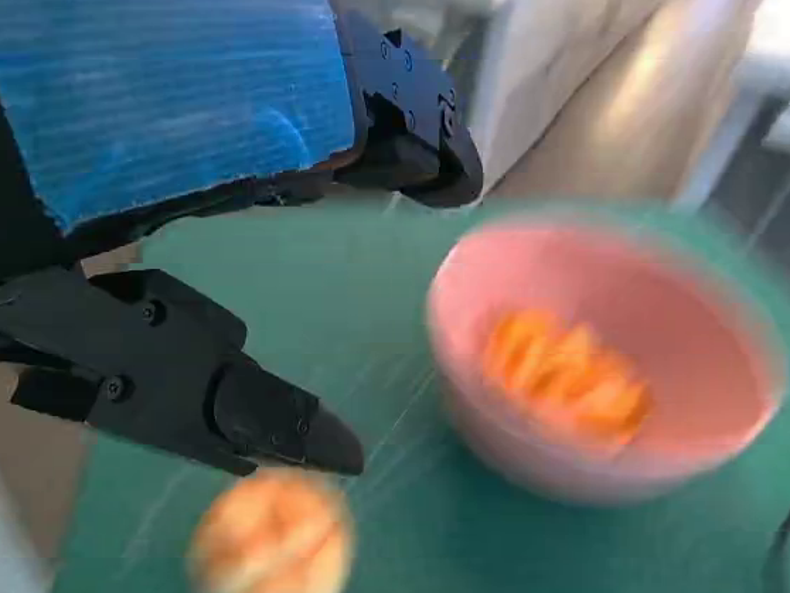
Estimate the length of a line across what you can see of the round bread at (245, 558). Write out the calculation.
True size ≈ 8.0 cm
Opposite edges: (186, 558), (353, 558)
Size in pixels = 353 - 186 = 167 px
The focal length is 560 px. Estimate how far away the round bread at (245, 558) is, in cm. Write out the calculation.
Distance = focal length · true size / size in pixels = 560 · 8.0 / 167 = 26.8 cm
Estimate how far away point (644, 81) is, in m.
2.16
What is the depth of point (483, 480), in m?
0.35
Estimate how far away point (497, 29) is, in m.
1.11
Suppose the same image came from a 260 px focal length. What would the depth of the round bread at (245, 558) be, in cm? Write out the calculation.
Distance = focal length · true size / size in pixels = 260 · 8.0 / 167 = 12.5 cm
